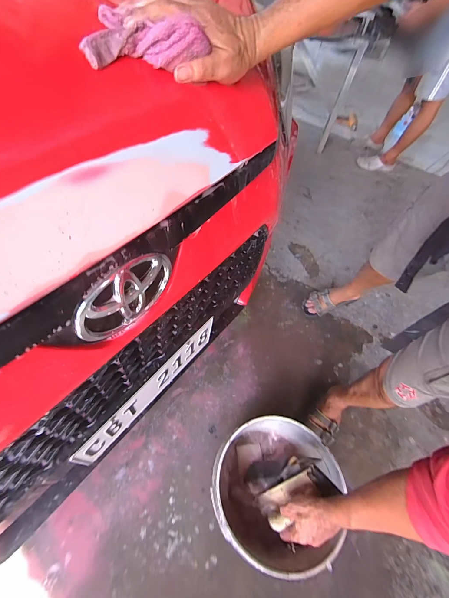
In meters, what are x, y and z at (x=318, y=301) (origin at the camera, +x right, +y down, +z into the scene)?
(0.414, 0.009, 1.269)

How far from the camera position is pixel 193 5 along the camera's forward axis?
0.971 feet

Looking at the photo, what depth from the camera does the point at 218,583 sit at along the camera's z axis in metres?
0.770

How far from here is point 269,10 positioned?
327 mm

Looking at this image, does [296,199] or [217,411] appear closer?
[217,411]

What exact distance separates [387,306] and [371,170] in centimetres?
123.7

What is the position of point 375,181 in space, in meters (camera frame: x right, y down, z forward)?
(1.020, -0.812, 1.949)

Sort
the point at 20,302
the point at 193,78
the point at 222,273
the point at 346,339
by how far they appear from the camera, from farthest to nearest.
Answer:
1. the point at 346,339
2. the point at 222,273
3. the point at 193,78
4. the point at 20,302

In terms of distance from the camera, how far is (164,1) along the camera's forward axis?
0.930ft

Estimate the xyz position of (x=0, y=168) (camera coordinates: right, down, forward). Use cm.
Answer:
(-18.0, -10.5, 19.6)

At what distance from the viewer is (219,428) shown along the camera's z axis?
96.6 centimetres

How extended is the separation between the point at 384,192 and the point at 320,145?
2.085 ft

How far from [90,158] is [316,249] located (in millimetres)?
1452

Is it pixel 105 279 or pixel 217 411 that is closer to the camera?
pixel 105 279

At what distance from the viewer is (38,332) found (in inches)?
9.00

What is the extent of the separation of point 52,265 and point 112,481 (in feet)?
2.977

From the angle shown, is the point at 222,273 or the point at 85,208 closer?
the point at 85,208

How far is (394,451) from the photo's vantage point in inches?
41.25

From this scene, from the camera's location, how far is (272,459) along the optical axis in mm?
781

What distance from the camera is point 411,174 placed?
84.50 inches

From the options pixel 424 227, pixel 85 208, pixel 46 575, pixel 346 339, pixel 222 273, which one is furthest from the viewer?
pixel 346 339

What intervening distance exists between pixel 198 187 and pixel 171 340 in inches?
12.44

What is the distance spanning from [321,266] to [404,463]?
0.888 metres
